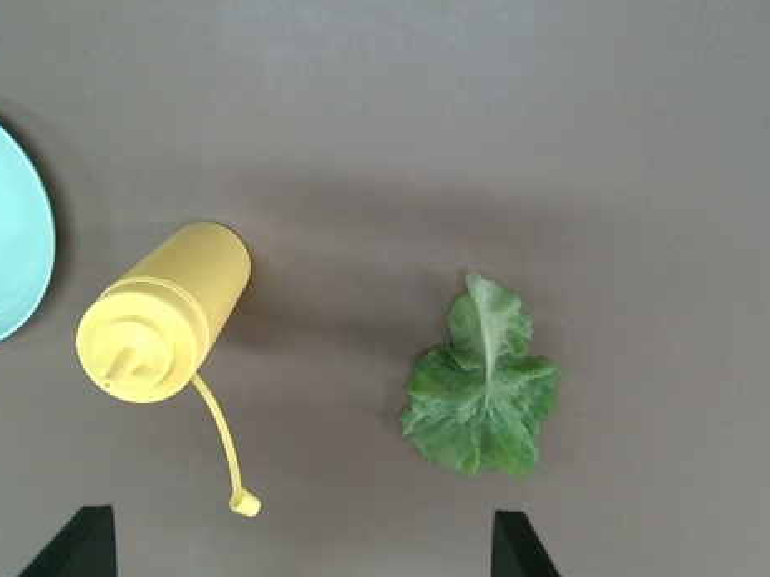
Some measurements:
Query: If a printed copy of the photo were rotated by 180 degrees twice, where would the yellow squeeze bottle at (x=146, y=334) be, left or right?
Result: left
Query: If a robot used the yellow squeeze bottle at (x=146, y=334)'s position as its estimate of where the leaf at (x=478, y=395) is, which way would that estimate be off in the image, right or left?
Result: left
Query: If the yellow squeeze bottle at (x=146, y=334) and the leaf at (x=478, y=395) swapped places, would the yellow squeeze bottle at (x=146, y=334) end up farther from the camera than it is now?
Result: yes
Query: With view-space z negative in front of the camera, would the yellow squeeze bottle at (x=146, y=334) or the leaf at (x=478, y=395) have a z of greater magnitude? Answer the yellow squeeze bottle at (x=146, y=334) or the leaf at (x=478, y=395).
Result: the leaf
